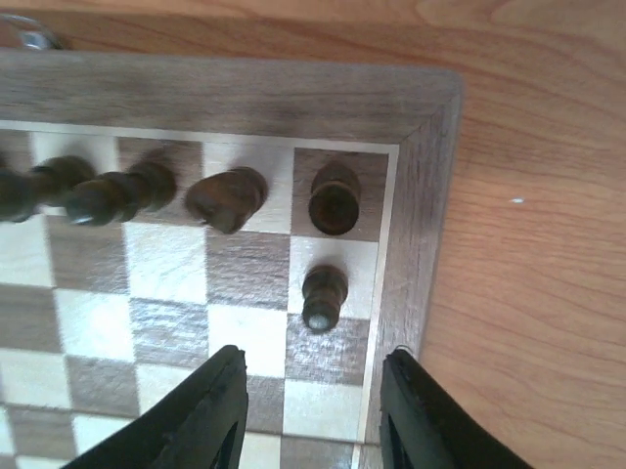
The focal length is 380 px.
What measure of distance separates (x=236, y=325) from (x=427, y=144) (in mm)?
95

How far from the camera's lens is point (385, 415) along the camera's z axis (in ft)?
0.287

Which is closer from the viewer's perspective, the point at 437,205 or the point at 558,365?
the point at 437,205

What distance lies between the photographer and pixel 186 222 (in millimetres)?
136

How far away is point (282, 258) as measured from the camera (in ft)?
0.450

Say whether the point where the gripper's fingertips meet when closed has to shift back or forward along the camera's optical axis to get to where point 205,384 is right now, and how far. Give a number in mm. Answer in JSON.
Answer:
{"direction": "back", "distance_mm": 27}

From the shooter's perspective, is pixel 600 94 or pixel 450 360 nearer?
pixel 600 94

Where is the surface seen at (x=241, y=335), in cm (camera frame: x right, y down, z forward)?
(-2.8, 3.9, 14.7)

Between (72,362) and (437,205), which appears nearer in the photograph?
(437,205)

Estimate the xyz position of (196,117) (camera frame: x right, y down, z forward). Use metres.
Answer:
(-0.038, -0.038, 0.125)

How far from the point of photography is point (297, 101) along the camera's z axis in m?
0.121

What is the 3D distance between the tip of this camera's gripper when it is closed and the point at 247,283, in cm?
5.4

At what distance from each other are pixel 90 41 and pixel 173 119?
0.183ft

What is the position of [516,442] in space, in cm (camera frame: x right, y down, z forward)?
(9.8, 10.1, 18.3)

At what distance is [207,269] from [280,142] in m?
0.053

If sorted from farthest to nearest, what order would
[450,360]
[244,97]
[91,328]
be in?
1. [450,360]
2. [91,328]
3. [244,97]

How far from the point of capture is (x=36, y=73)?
0.125m

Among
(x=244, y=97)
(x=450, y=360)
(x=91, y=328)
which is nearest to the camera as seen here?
(x=244, y=97)

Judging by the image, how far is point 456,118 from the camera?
11.9cm

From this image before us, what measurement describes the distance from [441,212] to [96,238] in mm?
124

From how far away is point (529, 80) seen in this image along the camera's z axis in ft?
0.448

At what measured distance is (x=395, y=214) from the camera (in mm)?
129

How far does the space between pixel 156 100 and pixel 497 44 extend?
0.391 feet

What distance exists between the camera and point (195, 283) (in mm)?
143

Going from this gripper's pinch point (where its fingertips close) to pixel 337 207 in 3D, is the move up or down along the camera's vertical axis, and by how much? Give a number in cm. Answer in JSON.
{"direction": "up", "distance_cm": 4.1}

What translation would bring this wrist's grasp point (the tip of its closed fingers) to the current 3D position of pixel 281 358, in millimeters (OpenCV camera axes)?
(-14, 15, 54)

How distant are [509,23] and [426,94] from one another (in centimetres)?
4.7
